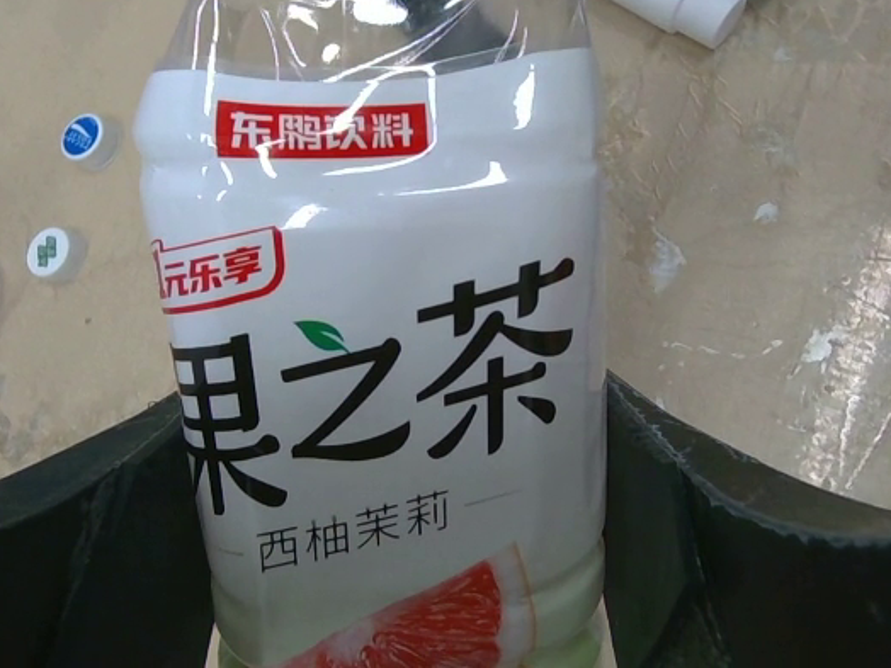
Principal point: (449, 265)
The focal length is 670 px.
[request] position of the bottle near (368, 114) wrt camera, x forward, y left, z up, units cm?
[reply] (8.3, 1.0, 1.9)
